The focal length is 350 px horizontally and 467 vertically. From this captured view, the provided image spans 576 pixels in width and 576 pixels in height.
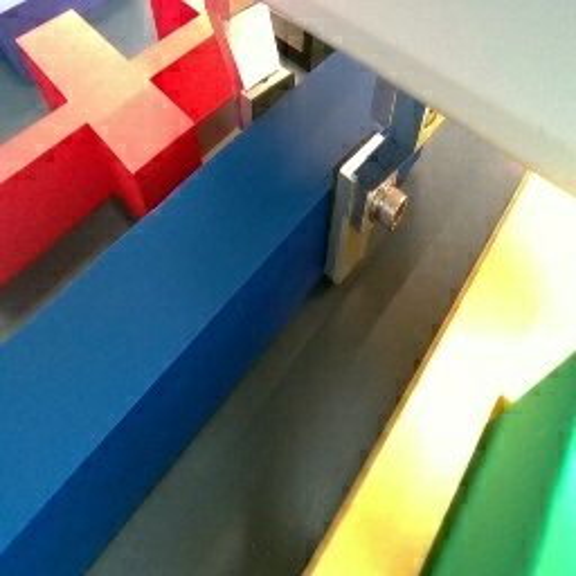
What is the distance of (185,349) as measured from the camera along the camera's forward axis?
0.318 feet

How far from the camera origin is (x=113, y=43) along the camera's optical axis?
0.22m

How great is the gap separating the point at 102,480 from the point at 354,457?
0.250 feet

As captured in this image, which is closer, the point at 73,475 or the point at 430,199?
the point at 73,475

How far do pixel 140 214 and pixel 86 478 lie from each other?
9.0 cm

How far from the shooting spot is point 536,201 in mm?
92

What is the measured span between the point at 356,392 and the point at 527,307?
6.0 cm

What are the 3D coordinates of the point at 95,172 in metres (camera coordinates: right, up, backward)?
(-0.082, 0.039, -0.155)

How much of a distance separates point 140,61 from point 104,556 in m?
0.15

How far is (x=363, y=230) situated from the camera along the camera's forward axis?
0.12 m

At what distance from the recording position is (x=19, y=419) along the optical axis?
8.8cm

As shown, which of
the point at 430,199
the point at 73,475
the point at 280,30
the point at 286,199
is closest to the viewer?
the point at 73,475

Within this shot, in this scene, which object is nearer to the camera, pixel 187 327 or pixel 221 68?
pixel 187 327

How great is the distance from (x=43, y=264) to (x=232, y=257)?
0.313ft

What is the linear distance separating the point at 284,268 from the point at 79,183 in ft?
0.33

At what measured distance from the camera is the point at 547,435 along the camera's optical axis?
0.154ft

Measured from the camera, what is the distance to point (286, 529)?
10.8 centimetres

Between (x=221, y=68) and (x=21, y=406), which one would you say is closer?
(x=21, y=406)

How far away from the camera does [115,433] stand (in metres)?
0.09

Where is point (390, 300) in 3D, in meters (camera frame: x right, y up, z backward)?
(0.044, -0.003, -0.142)

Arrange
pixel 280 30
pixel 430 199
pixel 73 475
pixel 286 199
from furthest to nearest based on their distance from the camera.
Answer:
pixel 280 30 > pixel 430 199 > pixel 286 199 > pixel 73 475

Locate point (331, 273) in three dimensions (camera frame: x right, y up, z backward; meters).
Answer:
(0.019, 0.005, -0.135)

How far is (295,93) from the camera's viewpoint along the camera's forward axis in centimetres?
14.2
